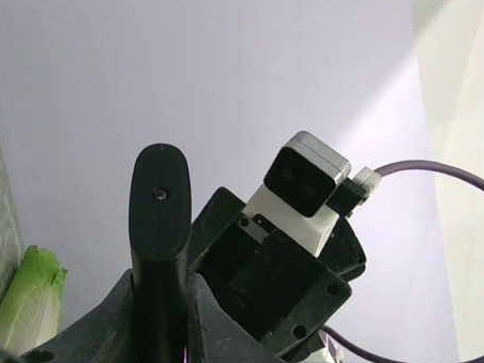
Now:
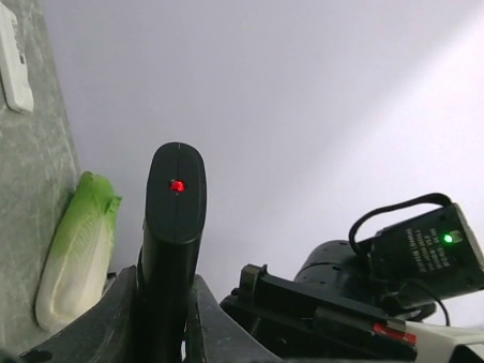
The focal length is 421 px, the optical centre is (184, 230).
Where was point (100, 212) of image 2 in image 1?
[46, 283]
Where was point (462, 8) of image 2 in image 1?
[356, 99]
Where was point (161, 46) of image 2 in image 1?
[103, 130]
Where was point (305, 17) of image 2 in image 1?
[230, 105]
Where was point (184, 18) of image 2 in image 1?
[124, 106]
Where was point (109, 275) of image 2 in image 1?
hidden
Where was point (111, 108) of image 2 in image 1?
[56, 186]
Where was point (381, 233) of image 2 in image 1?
moved
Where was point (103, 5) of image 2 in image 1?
[48, 95]
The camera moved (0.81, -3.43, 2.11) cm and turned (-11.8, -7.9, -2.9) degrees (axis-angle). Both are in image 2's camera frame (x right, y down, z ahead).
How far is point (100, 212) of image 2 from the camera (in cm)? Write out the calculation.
In image 1: (46, 283)
Lens distortion: small
With the camera's turn undone = (46, 283) rotated by (11.8, 7.9, 2.9) degrees = (108, 190)
Parallax in y = 190 - 212 = -22 px
Pixels from centre = 190 - 230 = -40 px
Depth = (focal length * move down - pixels from centre * move ahead) / parallax = (421 * (-3.43) - (-40) * 2.11) / (-22) = (-1444.03 - (-84.4)) / (-22) = -1359.63 / (-22) = 61.8 cm
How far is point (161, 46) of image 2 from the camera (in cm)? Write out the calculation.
In image 1: (103, 130)
Lens distortion: small
With the camera's turn undone = (103, 130) rotated by (11.8, 7.9, 2.9) degrees = (166, 32)
Parallax in y = 32 - 46 = -14 px
Pixels from centre = 32 - 230 = -198 px
Depth = (focal length * move down - pixels from centre * move ahead) / parallax = (421 * (-3.43) - (-198) * 2.11) / (-14) = (-1444.03 - (-417.78)) / (-14) = -1026.25 / (-14) = 73.3 cm
